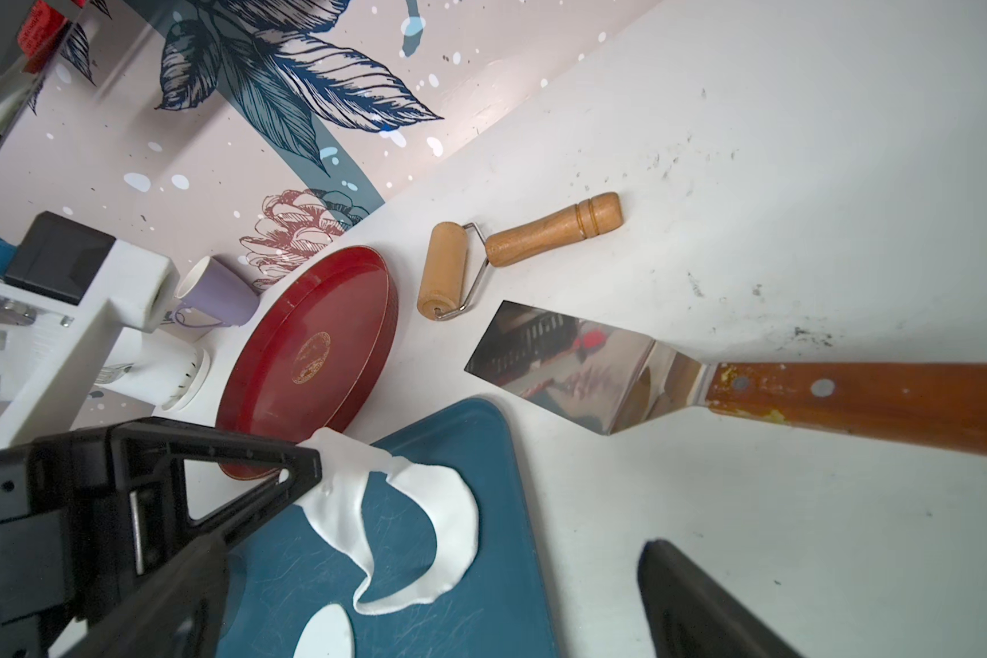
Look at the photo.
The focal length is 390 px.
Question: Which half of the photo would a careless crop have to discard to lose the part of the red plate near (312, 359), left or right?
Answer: Left

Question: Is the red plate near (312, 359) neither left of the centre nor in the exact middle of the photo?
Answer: No

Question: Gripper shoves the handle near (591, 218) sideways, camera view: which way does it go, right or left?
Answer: Right

